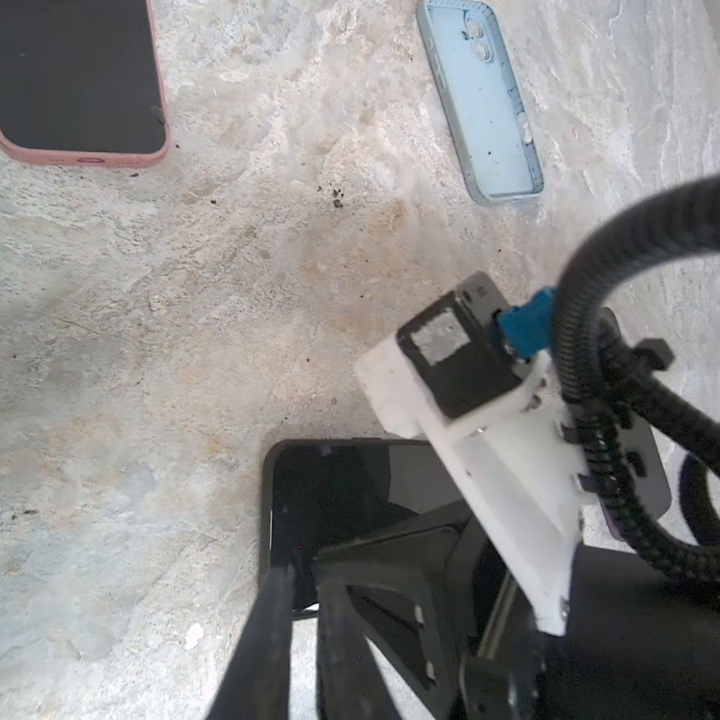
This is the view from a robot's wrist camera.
[request] would 10 centimeters of forward travel leave the gripper short of the pink-edged phone at (76, 90)
Write 1 for yes and 0 for no.
[reply] 1
[request] Q: in the gripper's frame, how should the end effector translate to align with the pink-edged phone at (76, 90)? Answer in cm.
[reply] 9.9 centimeters to the left; 7.6 centimeters up.
[request] Distance and direction, both horizontal and vertical, from the gripper's aim to the light blue phone case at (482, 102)? Answer in cm.
[reply] 13.8 centimeters to the right; 6.2 centimeters up.
[request] Is the black phone at (338, 488) within a radius of 25 centimeters around the gripper fingertips? Write 1 for yes and 0 for no.
[reply] 1
[request] How much approach distance remains between the fingertips and the light blue phone case? Answer in cm.
[reply] 32.3 centimeters.
